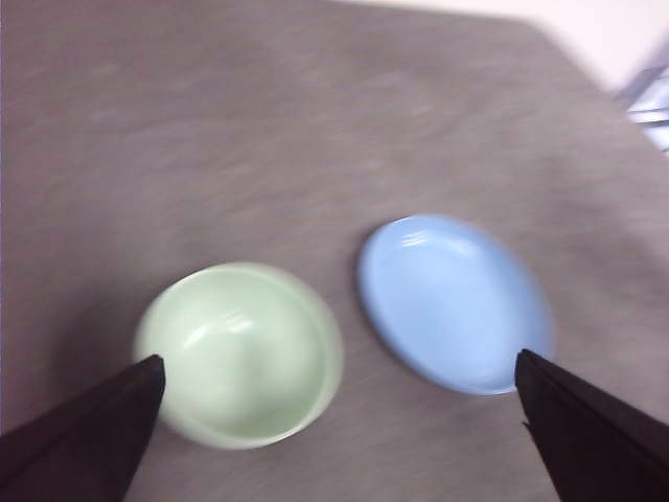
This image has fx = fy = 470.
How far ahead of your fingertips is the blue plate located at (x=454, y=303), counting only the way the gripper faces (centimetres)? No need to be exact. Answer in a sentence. Ignoring sideways offset, the blue plate located at (x=454, y=303) is ahead of the fingertips along the gripper's pointing direction by 34 cm.
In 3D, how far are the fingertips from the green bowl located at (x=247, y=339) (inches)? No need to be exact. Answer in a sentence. Measured at the fingertips, my distance to the green bowl located at (x=247, y=339) is 12 in.
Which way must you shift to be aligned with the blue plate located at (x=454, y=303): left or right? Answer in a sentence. For alignment with the blue plate located at (x=454, y=303), the direction of travel is right.
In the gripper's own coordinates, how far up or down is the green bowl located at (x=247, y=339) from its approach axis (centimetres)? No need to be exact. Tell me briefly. You'd move 14 cm down.
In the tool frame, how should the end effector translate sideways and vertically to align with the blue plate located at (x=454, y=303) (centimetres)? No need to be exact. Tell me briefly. The gripper should go 12 cm right and 15 cm down.
